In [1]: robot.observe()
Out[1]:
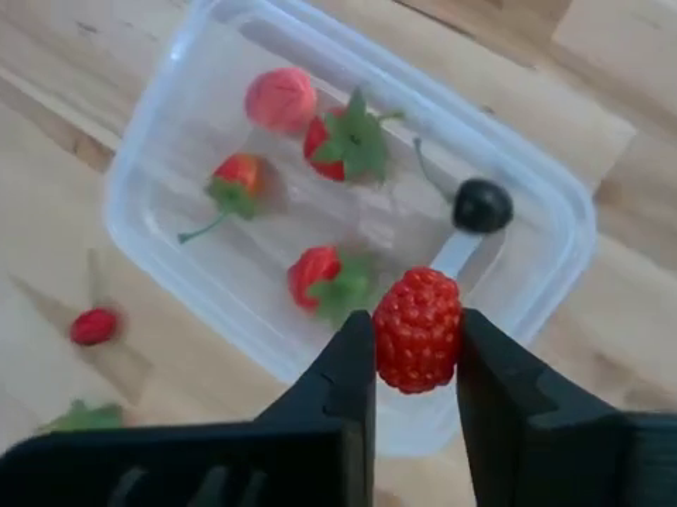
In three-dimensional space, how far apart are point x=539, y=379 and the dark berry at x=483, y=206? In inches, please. 4.7 inches
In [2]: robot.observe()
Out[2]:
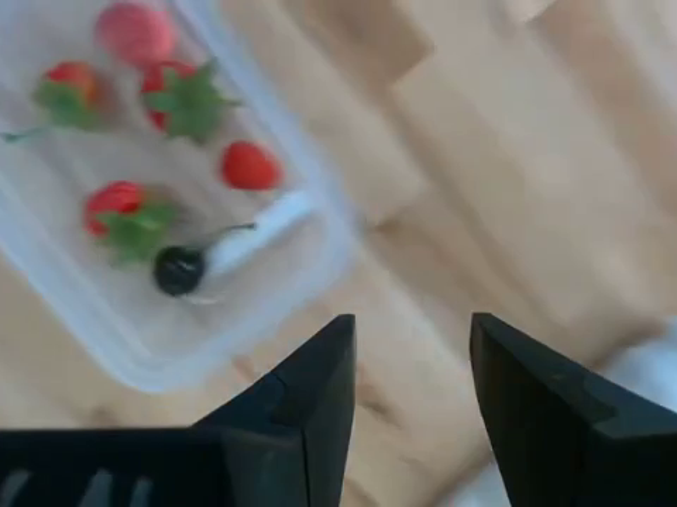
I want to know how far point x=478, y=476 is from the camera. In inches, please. 9.7 inches
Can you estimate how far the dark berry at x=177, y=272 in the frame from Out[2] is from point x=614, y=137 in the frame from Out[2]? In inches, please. 9.0 inches
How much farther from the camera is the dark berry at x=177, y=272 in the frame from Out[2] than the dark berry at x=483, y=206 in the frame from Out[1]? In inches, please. 1.8 inches
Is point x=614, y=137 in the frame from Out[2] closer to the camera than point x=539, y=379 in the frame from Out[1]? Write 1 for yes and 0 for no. 0
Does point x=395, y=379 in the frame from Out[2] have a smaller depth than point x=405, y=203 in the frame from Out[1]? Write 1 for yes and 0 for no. 0
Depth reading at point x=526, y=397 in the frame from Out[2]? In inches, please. 2.9 inches
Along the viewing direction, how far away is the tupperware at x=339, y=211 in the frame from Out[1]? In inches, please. 8.8 inches
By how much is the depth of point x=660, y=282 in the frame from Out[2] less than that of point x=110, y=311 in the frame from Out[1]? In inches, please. 1.8 inches
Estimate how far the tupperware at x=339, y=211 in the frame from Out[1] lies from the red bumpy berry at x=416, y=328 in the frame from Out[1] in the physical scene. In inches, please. 5.2 inches
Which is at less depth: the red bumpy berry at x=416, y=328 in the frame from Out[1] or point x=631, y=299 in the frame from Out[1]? the red bumpy berry at x=416, y=328 in the frame from Out[1]
